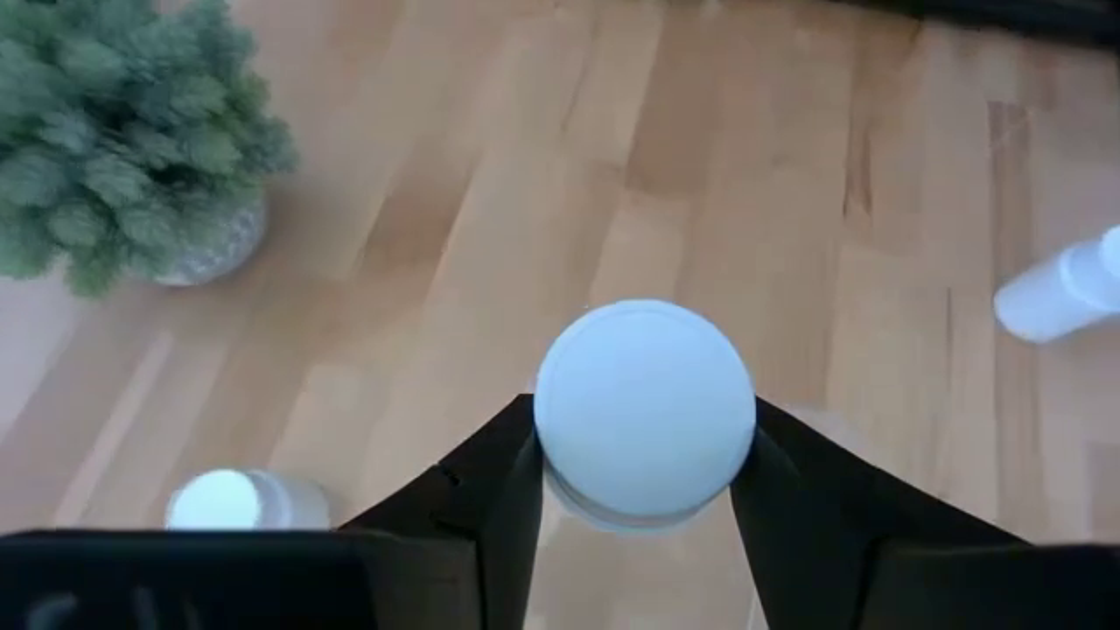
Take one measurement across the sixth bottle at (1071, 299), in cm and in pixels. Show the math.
Physical size ~ 4.1 cm
Edge pixels: (1052, 259), (1083, 325)
Apparent size = sqrt((1083 - 1052)**2 + (325 - 259)**2) = 73 px
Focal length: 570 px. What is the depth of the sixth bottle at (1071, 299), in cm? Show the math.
Distance from the camera = focal length * physical size / apparent size = 570 * 4.1 / 73 = 32.0 cm
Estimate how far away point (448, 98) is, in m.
0.394
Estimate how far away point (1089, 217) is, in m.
0.371
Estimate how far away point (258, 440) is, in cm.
30.5
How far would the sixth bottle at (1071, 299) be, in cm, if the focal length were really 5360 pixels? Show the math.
Distance from the camera = focal length * physical size / apparent size = 5360 * 4.1 / 73 = 301.0 cm
